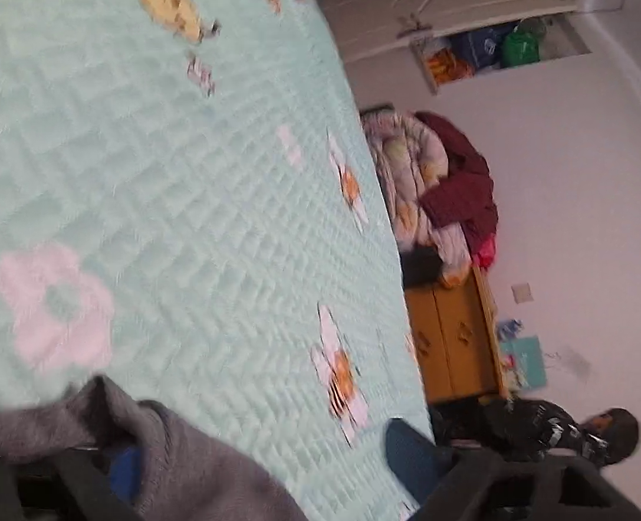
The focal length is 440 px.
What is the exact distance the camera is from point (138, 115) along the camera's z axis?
0.217m

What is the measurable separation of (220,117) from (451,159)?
140.9cm

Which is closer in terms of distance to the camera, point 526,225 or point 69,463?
point 69,463

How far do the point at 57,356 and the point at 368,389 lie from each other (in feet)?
1.406

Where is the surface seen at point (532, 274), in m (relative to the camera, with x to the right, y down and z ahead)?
(1.015, 0.037, 1.925)

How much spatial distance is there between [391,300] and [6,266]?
733 millimetres

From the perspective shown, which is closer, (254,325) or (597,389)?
(254,325)

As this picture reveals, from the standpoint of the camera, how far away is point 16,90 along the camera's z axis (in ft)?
0.444

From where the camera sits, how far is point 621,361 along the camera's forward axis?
166.4cm

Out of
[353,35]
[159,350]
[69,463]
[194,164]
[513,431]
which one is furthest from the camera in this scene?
[353,35]

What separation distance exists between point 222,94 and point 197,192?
0.416ft

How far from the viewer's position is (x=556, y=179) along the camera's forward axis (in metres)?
1.994

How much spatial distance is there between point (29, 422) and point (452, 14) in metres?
2.688

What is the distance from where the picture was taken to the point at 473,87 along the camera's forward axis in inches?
89.29

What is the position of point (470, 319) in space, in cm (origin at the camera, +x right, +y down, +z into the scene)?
(52.6, 19.3, 145.9)

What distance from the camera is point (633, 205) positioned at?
71.74 inches

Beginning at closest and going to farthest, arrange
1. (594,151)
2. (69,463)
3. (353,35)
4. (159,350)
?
(69,463) < (159,350) < (594,151) < (353,35)

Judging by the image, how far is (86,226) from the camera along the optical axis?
6.29 inches

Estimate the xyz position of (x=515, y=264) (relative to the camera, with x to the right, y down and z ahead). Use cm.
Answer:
(94.0, -0.4, 196.2)

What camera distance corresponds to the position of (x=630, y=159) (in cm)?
187.3

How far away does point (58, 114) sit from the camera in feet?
0.517

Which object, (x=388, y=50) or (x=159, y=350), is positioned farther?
(x=388, y=50)

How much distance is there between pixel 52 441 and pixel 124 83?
187mm
